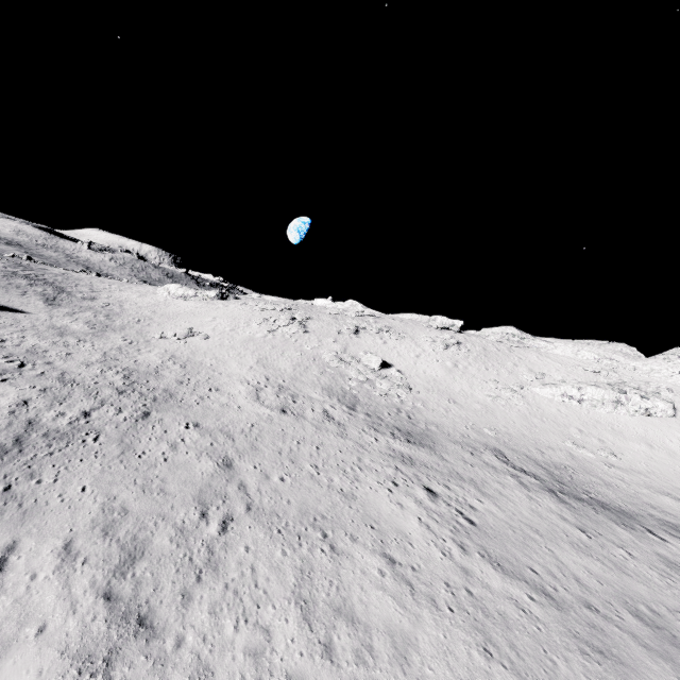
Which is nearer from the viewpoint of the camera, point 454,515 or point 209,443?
point 454,515

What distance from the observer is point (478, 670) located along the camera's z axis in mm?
9016

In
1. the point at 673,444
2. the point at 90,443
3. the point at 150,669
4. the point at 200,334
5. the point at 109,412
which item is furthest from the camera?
the point at 200,334

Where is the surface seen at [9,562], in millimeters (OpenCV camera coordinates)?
(-9415, 6332, 9672)

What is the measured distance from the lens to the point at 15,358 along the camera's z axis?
2344 cm

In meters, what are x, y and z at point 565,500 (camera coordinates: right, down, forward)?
(13.08, 9.33, 19.70)

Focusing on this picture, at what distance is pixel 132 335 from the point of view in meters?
35.9

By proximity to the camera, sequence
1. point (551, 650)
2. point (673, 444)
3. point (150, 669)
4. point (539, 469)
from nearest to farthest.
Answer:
point (150, 669) → point (551, 650) → point (539, 469) → point (673, 444)

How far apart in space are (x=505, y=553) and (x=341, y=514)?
673 centimetres

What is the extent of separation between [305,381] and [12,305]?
3228 cm

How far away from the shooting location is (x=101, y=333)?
114 feet

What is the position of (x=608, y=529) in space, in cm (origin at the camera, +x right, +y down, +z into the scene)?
(1365, 965, 1730)

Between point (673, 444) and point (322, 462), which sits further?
point (673, 444)

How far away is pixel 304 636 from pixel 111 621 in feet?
16.5

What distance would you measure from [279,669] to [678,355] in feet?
196

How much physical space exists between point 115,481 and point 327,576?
909 cm

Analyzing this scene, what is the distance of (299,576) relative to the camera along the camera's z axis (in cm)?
1100

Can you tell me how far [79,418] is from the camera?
17.5 meters

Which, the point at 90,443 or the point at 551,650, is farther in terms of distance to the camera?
the point at 90,443

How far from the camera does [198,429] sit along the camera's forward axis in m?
18.9

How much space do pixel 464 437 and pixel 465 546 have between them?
14129mm

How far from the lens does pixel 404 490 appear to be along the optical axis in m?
16.9

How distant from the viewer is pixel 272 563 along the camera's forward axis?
1131cm
